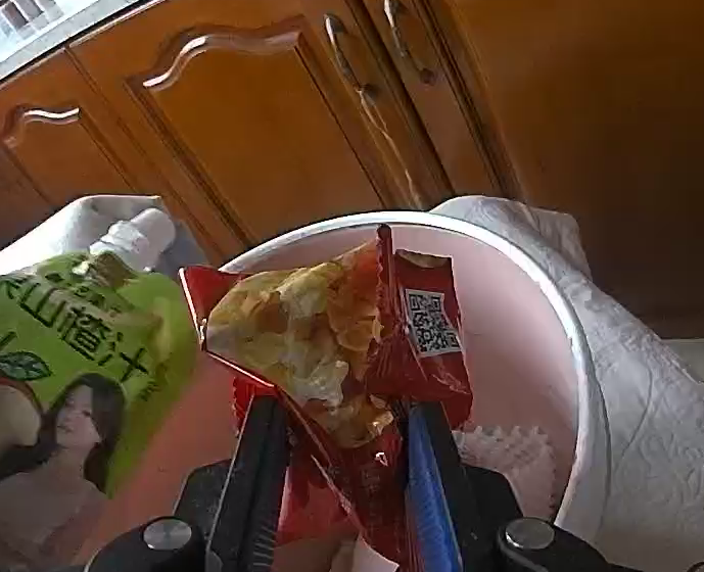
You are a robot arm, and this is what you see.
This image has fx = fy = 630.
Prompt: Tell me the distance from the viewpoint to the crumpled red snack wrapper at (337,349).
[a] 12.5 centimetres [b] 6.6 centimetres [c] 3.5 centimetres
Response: a

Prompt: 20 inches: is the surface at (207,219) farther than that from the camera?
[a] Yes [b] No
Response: a

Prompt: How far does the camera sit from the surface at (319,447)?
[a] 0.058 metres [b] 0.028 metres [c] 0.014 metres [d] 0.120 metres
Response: d

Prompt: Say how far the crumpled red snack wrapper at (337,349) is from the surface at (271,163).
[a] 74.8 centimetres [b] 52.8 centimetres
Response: a

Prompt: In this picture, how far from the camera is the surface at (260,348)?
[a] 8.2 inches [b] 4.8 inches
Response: b

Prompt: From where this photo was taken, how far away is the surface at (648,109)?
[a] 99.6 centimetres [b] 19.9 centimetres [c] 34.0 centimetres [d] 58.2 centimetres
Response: d

